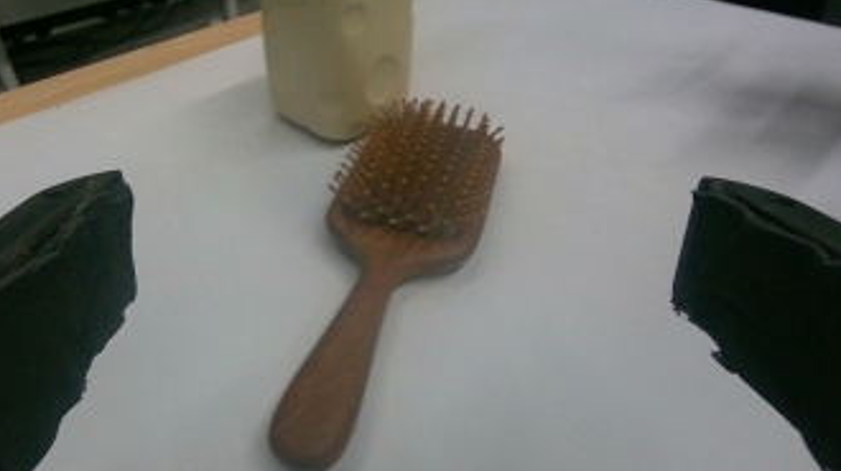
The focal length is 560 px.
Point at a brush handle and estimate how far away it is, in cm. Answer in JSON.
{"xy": [317, 413], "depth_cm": 20.7}
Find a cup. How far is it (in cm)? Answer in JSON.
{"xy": [322, 62], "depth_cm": 34.4}
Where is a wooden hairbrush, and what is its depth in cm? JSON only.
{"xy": [414, 179], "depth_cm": 30.4}
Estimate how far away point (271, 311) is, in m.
0.268
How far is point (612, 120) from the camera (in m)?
0.406
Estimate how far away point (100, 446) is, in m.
0.215
